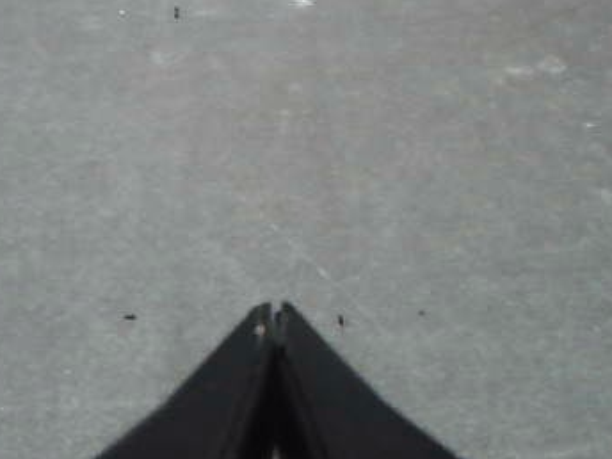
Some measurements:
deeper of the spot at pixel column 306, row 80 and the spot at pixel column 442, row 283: spot at pixel column 306, row 80
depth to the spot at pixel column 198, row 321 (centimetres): 28.2
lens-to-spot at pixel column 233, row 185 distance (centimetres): 34.0
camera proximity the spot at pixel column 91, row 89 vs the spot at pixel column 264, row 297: spot at pixel column 264, row 297
